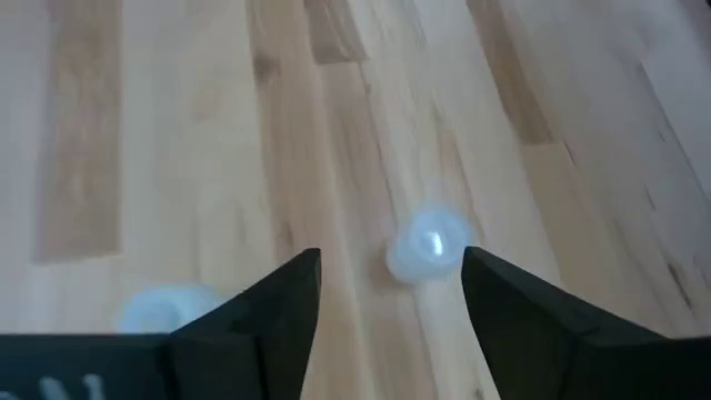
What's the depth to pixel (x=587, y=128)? Pixel (x=587, y=128) sits about 26.9cm away.
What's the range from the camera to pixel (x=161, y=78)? Looks like 24.7cm.
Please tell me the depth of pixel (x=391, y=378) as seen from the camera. Approximately 20.3cm.
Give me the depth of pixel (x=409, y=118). Approximately 25.7cm.
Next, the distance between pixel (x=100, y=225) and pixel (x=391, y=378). 19.2cm
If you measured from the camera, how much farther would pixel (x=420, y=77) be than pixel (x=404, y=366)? 6.3cm farther.
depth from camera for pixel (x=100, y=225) It's about 21.3cm away.
